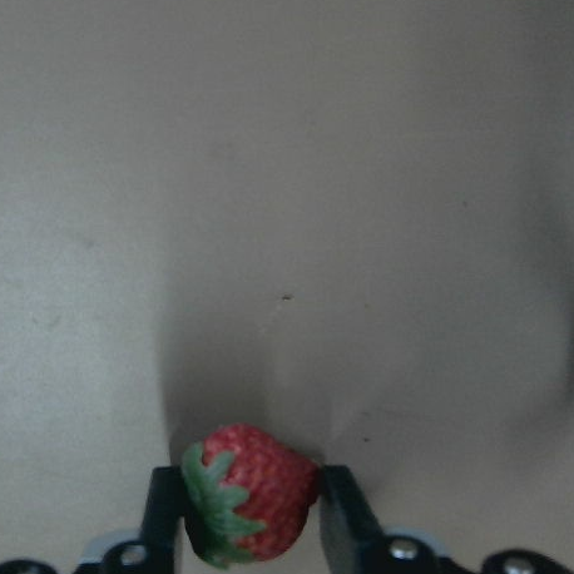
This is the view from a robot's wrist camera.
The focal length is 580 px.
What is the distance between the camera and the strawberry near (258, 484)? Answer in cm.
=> It's roughly 13.6 cm from the lens.
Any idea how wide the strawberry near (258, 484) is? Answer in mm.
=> Maybe 32 mm.
